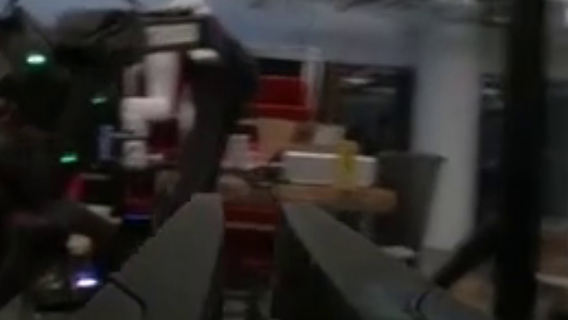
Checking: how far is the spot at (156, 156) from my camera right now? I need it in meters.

2.654 m from the camera.

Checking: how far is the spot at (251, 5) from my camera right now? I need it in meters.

5.186 m from the camera.

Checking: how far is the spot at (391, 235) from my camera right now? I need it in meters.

2.641 m from the camera.

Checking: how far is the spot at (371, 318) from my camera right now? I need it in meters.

0.071 m from the camera.

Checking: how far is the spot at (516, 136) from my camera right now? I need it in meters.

0.779 m from the camera.

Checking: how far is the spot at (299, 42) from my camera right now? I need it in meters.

5.245 m from the camera.

